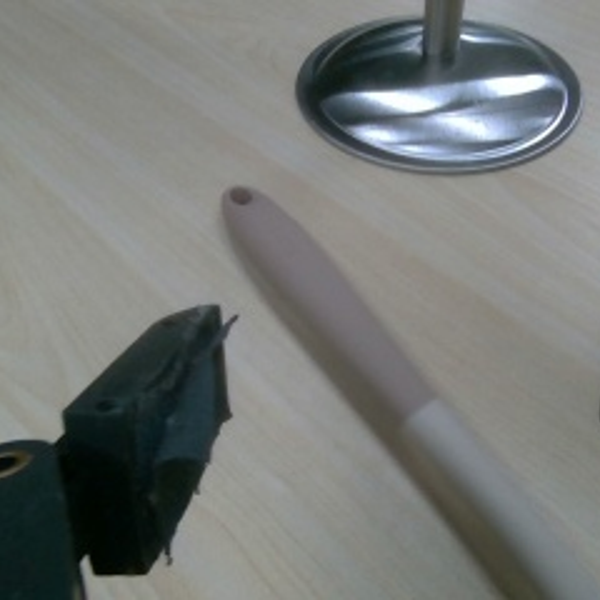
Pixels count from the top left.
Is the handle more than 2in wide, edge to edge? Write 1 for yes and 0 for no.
0
